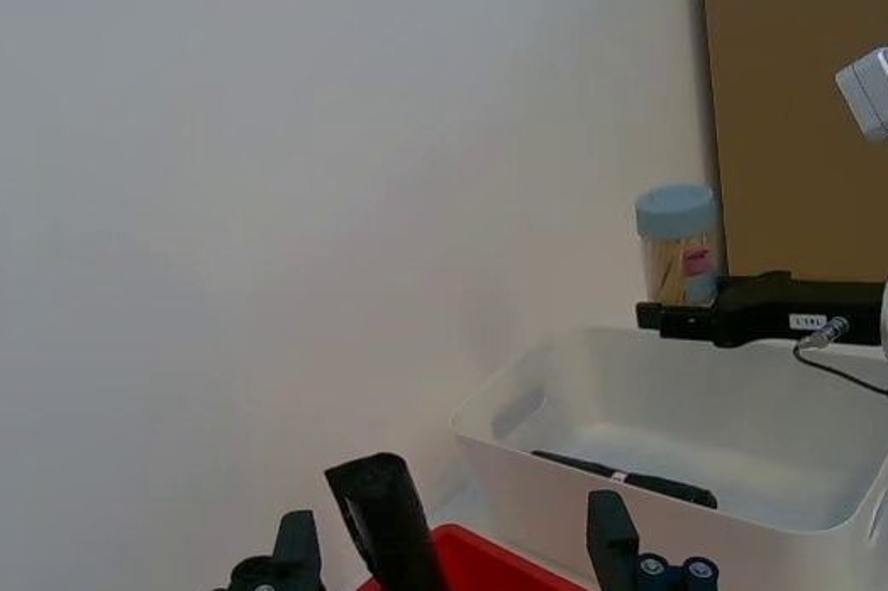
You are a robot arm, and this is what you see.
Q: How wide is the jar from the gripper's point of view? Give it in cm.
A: 4.6 cm.
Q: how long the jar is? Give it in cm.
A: 8.1 cm.
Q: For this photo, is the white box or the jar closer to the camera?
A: The jar.
